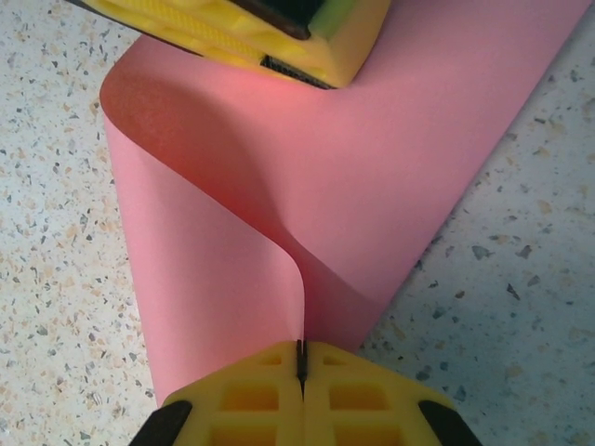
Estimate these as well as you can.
Estimate the camera's range to the table at (521, 279).
1) 3.4 inches
2) 2.1 inches
1

Can you estimate how far the point at (390, 307) is from the table at (521, 279)?
1) 2.8 inches
2) 1.9 inches
3) 1.3 inches
4) 4.1 inches
3

please estimate depth for the point at (497, 104)
1) 7.2 inches
2) 3.4 inches
3) 15.3 inches
2

Give the depth of the point at (390, 307) relative to the camera.
1) 3.7 inches
2) 6.0 inches
3) 9.6 inches
1

Does the point at (58, 98) or the point at (225, 392) sit farther from the camera?
1) the point at (58, 98)
2) the point at (225, 392)
1

Quick one: depth of the point at (547, 156)?
1) 5.1 inches
2) 3.4 inches
2

What's the depth to the point at (9, 207)?
1) 9.9 inches
2) 5.0 inches
3) 7.1 inches
2

